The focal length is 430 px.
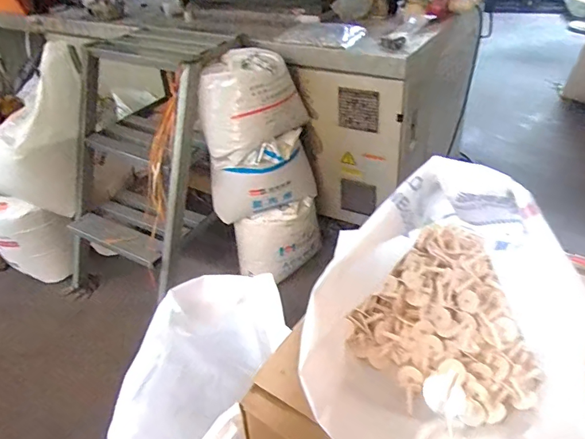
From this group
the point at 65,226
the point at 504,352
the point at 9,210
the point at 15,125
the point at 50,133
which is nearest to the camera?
the point at 504,352

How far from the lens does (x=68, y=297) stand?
1.521m

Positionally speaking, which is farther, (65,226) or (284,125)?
(65,226)

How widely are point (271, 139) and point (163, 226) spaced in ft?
1.493

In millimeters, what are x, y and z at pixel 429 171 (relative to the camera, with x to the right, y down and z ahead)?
(168, -59, 528)

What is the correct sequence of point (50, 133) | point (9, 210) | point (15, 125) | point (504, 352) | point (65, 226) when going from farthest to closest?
point (65, 226) → point (9, 210) → point (50, 133) → point (15, 125) → point (504, 352)

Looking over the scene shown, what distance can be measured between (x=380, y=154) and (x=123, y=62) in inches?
32.26

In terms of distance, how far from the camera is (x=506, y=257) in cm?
65.0

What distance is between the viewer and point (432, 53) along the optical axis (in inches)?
48.95

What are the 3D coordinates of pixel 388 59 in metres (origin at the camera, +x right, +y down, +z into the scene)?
(0.260, -0.434, 1.171)

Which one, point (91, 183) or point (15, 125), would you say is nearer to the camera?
point (15, 125)

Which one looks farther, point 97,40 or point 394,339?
point 97,40

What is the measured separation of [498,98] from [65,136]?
2.047 meters

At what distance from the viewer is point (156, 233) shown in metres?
1.394

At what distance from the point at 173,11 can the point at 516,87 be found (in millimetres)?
1840

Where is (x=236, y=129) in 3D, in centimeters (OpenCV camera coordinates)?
(-15.8, -25.3, 121.4)

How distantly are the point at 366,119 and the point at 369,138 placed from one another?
0.214 ft

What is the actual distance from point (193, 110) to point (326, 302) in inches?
32.27

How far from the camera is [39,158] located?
1.142 metres

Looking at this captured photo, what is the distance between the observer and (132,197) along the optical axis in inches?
63.35

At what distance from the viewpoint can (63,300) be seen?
4.974 feet

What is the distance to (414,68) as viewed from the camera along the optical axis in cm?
122.0

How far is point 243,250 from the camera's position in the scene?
158.7cm
